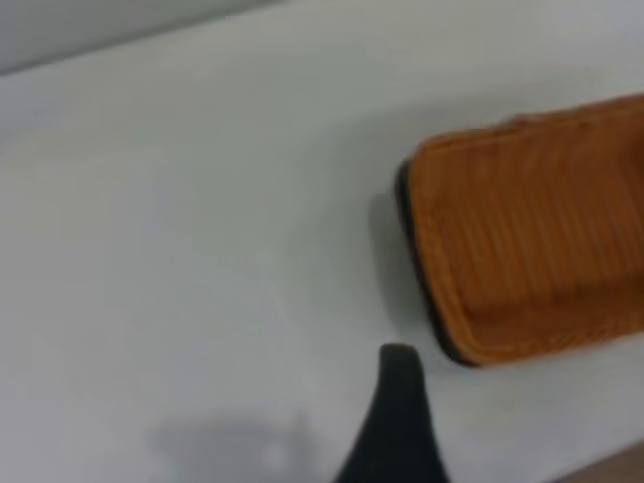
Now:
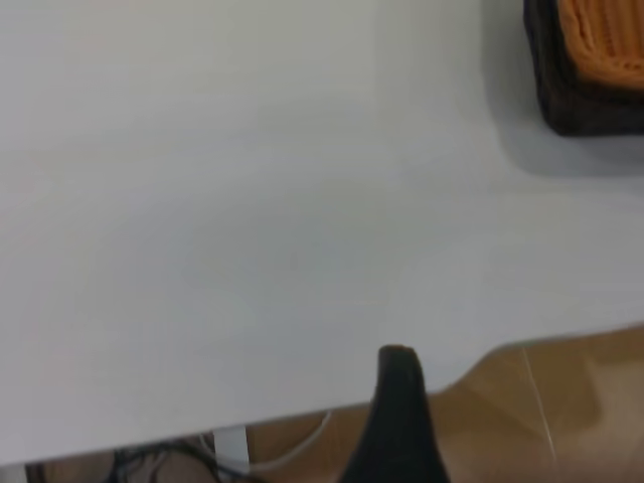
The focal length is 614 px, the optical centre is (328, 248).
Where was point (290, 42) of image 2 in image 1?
[214, 291]
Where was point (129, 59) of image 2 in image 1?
[68, 335]
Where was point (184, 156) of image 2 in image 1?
[140, 424]
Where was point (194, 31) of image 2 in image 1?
[125, 294]
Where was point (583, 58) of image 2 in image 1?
[465, 351]
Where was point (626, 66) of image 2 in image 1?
[498, 352]
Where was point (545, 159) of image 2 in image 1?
[443, 369]
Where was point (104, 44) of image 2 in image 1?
[41, 323]
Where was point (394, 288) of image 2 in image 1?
out of view
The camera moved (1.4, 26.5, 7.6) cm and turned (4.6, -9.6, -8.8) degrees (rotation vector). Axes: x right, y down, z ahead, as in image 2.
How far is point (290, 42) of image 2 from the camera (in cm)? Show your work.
Same point in image 1: (214, 291)
Lens distortion: small
Corrected for the turn = (214, 291) rotated by (-4.6, 9.6, 8.8) degrees = (308, 330)
Disparity in y = 330 - 42 = 288 px
Pixels from centre = 330 - 248 = 82 px
Depth = (focal length * move down - pixels from centre * move ahead) / disparity = (614 * 26.5 - 82 * 7.6) / 288 = (16271 - 623.2) / 288 = 15647.8 / 288 = 54.3 cm
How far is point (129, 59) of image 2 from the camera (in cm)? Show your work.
Same point in image 1: (68, 335)
Lens distortion: small
Corrected for the turn = (68, 335) rotated by (-4.6, 9.6, 8.8) degrees = (166, 348)
Disparity in y = 348 - 59 = 289 px
Pixels from centre = 348 - 248 = 100 px
Depth = (focal length * move down - pixels from centre * move ahead) / disparity = (614 * 26.5 - 100 * 7.6) / 289 = (16271 - 760) / 289 = 15511 / 289 = 53.7 cm
